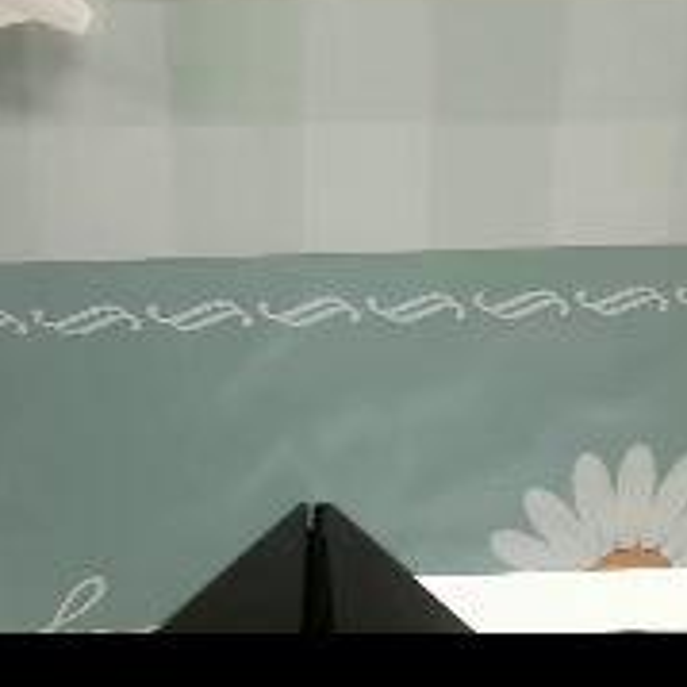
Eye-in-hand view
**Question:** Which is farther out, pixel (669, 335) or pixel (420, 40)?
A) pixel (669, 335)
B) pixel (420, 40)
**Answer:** A) pixel (669, 335)

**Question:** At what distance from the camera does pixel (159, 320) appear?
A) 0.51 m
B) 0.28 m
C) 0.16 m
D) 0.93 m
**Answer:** B) 0.28 m

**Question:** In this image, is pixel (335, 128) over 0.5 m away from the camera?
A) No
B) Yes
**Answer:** A) No

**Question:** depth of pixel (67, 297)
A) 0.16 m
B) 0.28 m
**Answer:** B) 0.28 m

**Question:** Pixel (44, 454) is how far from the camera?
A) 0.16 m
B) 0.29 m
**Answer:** B) 0.29 m

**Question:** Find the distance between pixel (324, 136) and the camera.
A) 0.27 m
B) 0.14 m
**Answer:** A) 0.27 m

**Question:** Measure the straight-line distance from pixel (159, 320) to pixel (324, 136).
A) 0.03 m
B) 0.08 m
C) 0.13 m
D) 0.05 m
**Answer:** B) 0.08 m

